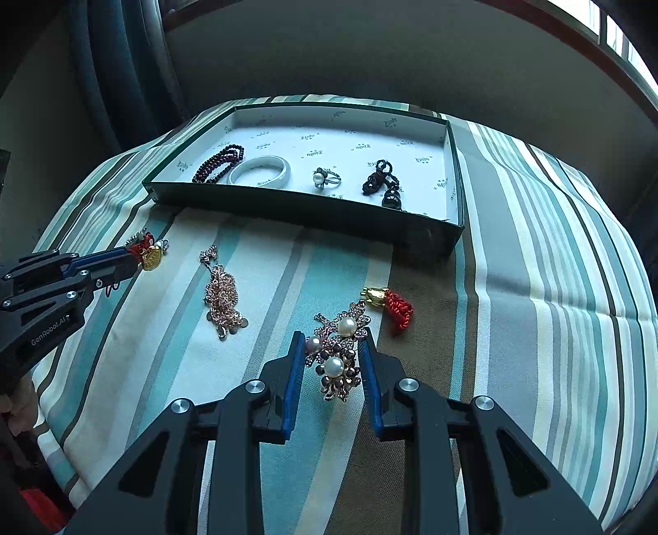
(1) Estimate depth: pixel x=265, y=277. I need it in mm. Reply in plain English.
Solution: Measured from the camera, pixel x=265, y=277 is 185 millimetres away.
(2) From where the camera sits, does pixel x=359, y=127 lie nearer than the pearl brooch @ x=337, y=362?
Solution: No
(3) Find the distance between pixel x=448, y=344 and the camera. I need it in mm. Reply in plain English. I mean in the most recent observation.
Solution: Pixel x=448, y=344 is at a depth of 148 millimetres.
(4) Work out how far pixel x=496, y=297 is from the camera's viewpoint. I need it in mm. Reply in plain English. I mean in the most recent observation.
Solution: The depth of pixel x=496, y=297 is 163 millimetres.
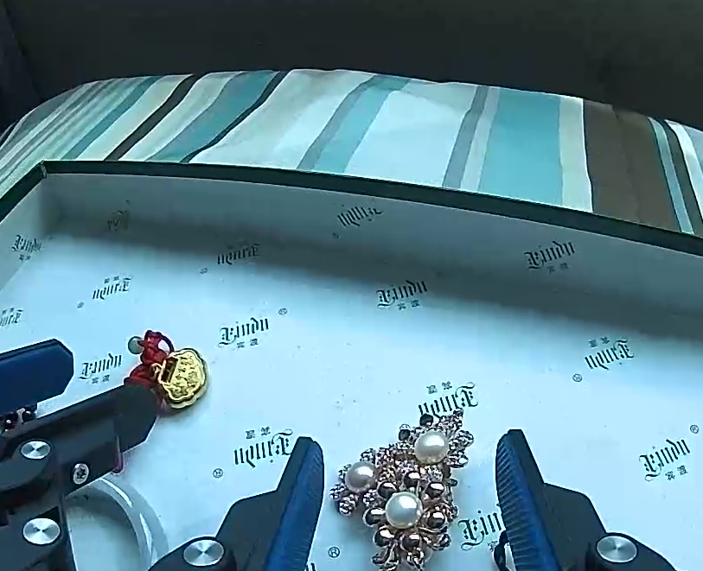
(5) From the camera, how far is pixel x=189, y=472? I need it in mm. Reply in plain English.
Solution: Judging by eye, pixel x=189, y=472 is 157 millimetres from the camera.
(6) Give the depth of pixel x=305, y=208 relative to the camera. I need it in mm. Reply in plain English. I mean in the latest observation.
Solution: Pixel x=305, y=208 appears at a camera distance of 210 millimetres.
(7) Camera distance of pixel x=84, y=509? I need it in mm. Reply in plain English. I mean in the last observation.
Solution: Pixel x=84, y=509 lies at roughly 149 millimetres from the camera.
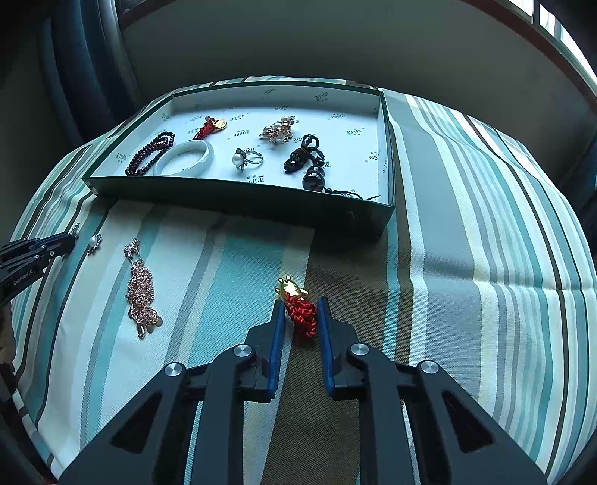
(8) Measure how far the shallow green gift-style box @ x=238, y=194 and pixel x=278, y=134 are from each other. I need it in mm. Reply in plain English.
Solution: The direct distance between the shallow green gift-style box @ x=238, y=194 and pixel x=278, y=134 works out to 98 millimetres.
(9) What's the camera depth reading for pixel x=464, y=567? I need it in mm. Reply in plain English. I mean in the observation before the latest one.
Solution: The camera's distance to pixel x=464, y=567 comes out to 127 millimetres.
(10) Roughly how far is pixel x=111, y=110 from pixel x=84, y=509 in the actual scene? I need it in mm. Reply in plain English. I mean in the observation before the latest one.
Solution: The distance of pixel x=111, y=110 from pixel x=84, y=509 is about 363 millimetres.
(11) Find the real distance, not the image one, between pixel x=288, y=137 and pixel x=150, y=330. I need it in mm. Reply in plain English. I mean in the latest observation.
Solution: Pixel x=288, y=137 and pixel x=150, y=330 sit about 215 millimetres from each other.
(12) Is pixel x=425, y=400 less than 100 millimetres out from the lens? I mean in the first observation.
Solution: Yes
